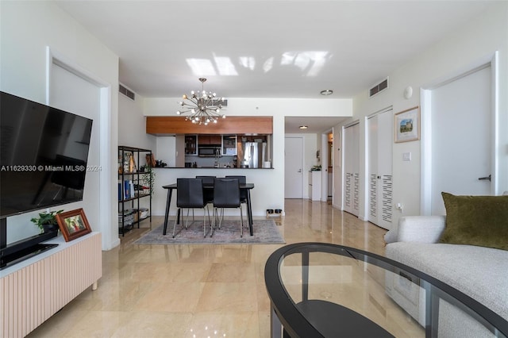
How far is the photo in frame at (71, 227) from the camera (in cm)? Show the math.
Endpoints: (64, 211), (75, 239)
Physical size ≈ 22.6 cm
Apparent size = √((75 - 64)² + (239 - 211)²) = 30 px
Focal length ≈ 210 px
Distance from the camera = focal length · physical size / apparent size = 210 · 22.6 / 30 = 158.2 cm
